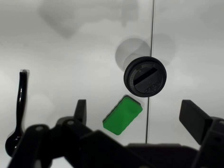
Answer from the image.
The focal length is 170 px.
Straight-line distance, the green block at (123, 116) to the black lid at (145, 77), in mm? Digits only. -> 158
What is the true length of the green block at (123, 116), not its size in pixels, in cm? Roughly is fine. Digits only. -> 11
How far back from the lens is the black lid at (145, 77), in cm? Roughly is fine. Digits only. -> 31
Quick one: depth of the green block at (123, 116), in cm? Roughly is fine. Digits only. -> 44
